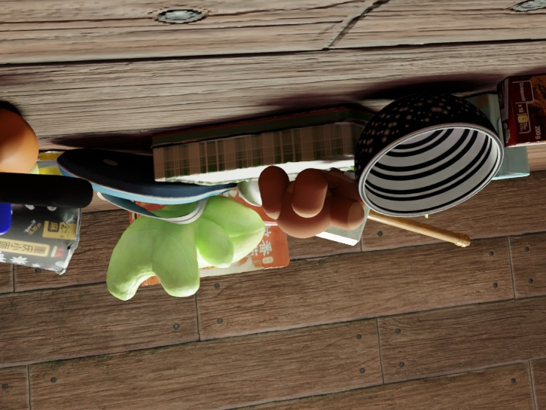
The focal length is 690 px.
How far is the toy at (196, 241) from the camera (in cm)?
83.3
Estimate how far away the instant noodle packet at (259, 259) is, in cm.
98.5
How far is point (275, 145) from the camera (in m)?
0.634
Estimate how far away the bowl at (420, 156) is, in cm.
57.4
